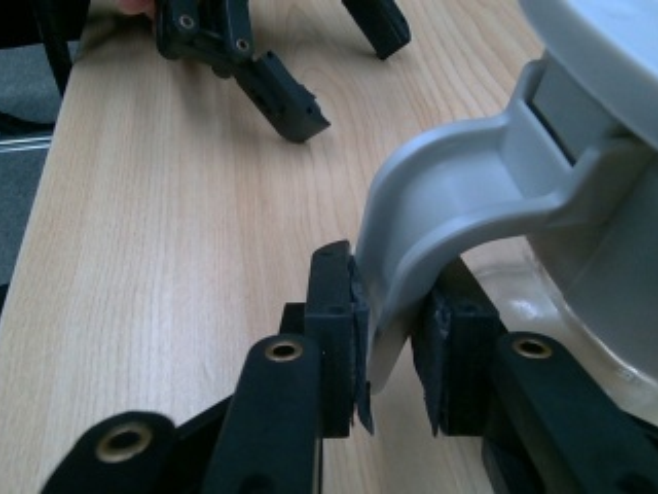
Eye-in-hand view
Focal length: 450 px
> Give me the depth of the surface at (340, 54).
around 26.5 cm
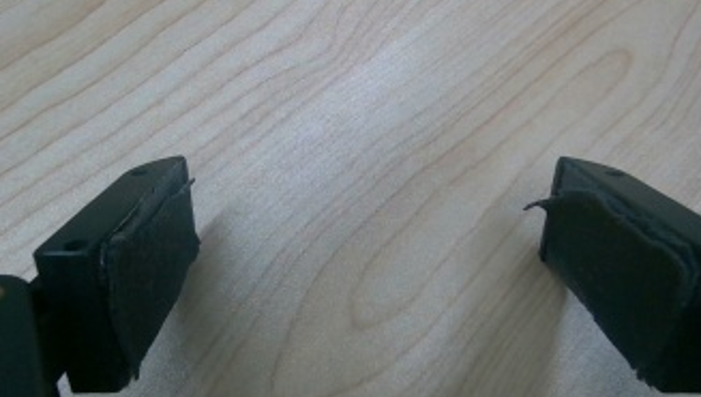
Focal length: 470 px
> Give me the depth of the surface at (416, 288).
around 10.2 cm
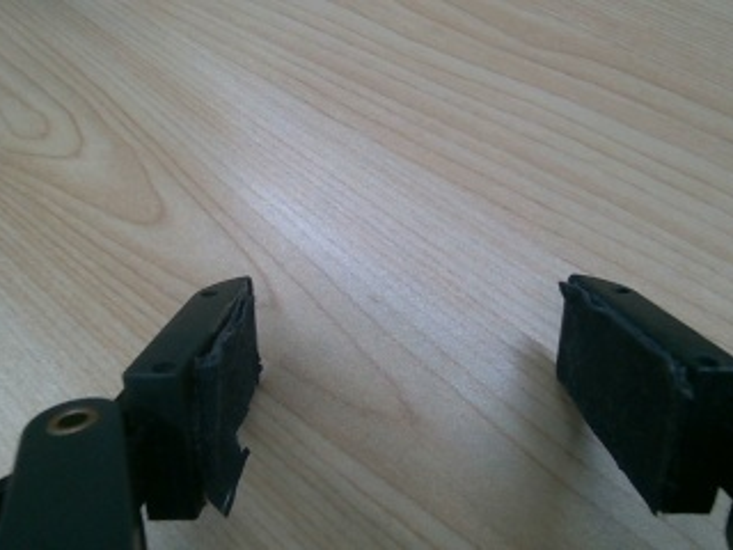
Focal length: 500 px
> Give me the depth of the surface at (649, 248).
around 12.5 cm
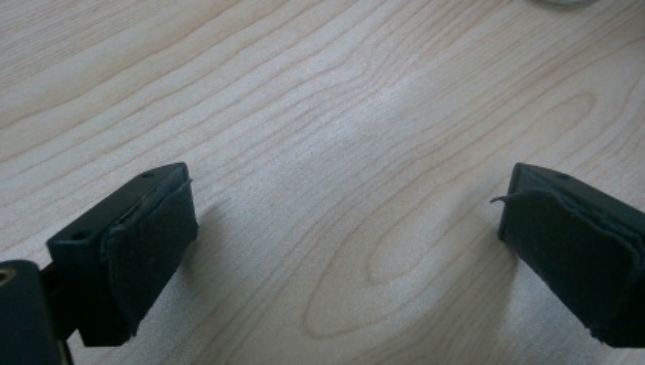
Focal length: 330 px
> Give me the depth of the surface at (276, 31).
around 13.0 cm
